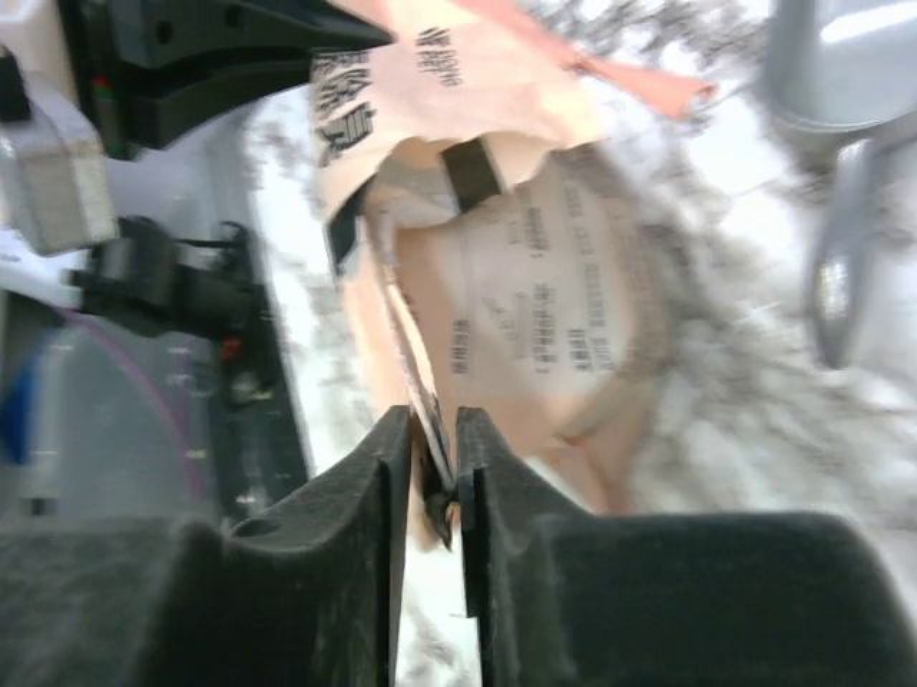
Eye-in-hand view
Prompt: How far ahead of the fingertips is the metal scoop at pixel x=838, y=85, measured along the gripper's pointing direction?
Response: 0.180 metres

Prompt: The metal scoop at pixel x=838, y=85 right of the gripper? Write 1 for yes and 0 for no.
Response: 1

